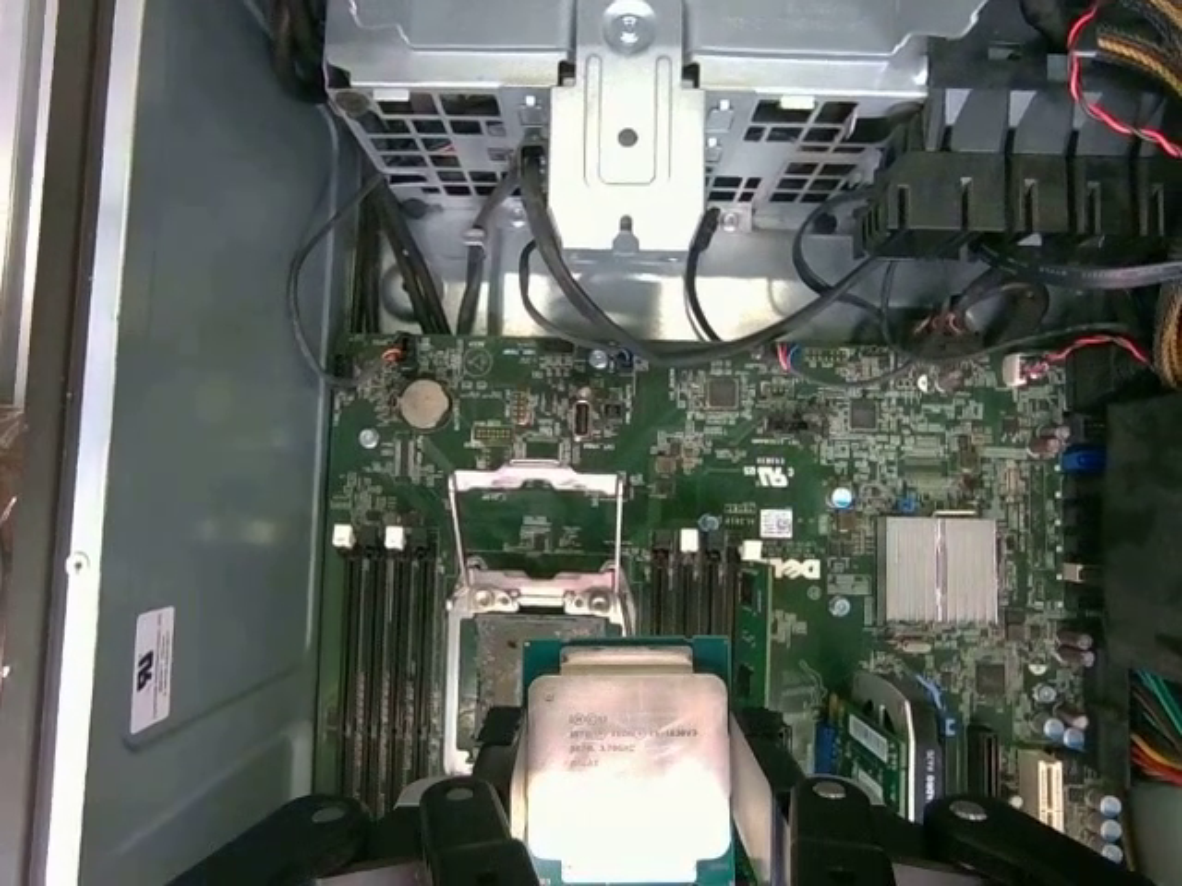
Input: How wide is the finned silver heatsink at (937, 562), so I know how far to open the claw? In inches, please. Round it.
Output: 2 in
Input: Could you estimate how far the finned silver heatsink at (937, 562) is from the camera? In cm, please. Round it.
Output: 29 cm
